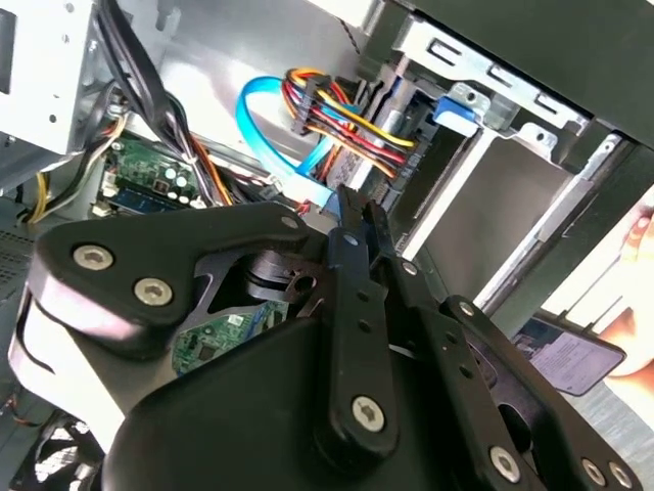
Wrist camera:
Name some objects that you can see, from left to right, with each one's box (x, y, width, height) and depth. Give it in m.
black cable bundle: [94, 0, 123, 205]; 0.177 m
green circuit board: [107, 138, 91, 68]; 0.313 m
green circuit board: [173, 301, 115, 74]; 0.411 m
multicolored wire bundle: [282, 68, 132, 113]; 0.166 m

